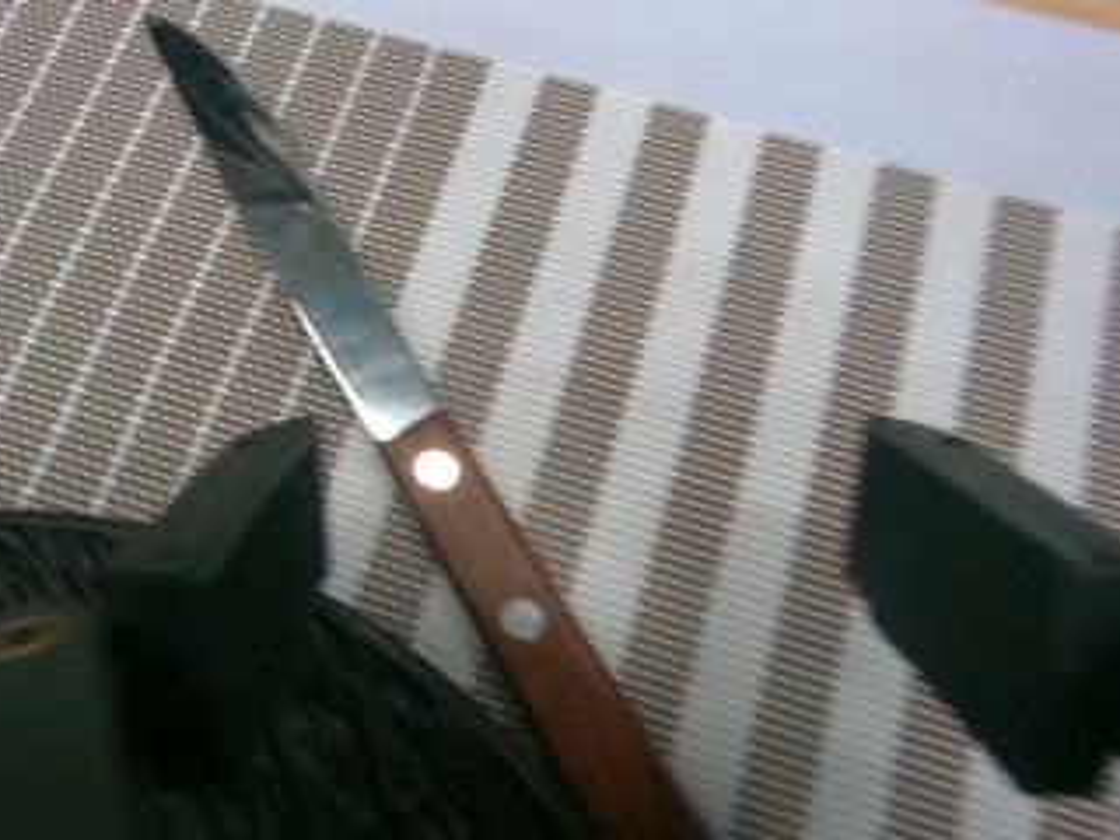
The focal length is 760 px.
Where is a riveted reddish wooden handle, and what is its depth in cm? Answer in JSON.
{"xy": [586, 726], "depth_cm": 11.2}
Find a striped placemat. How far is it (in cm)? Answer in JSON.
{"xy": [684, 288], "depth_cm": 13.9}
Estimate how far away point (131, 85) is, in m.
0.153
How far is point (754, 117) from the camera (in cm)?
14.9
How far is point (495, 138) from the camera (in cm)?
14.8
